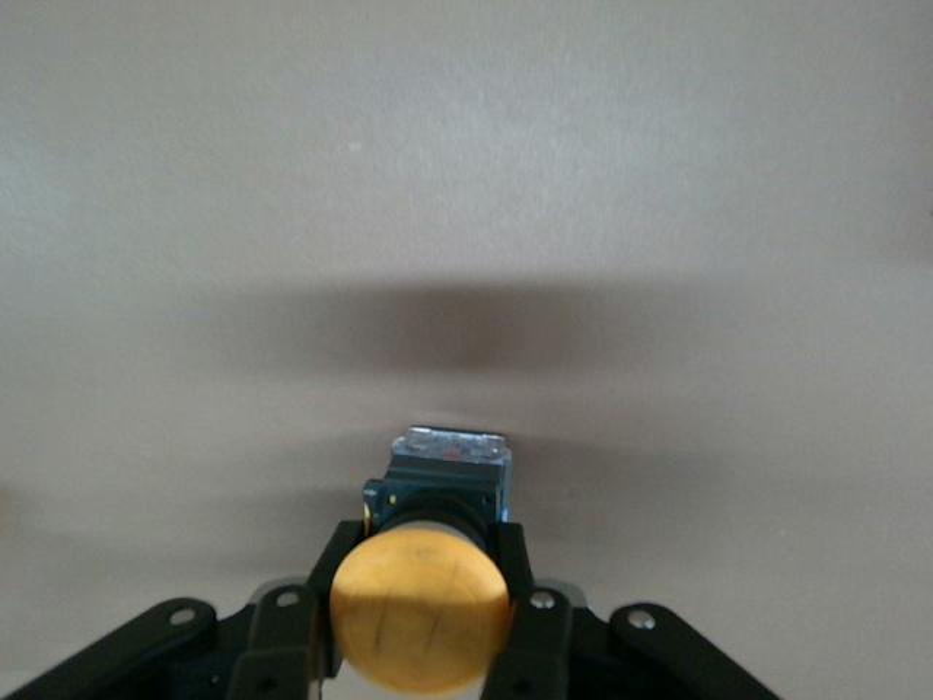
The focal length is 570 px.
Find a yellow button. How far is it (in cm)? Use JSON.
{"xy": [419, 598], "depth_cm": 11.6}
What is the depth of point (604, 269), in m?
0.179
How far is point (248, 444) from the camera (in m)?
0.197
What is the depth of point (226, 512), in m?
0.202
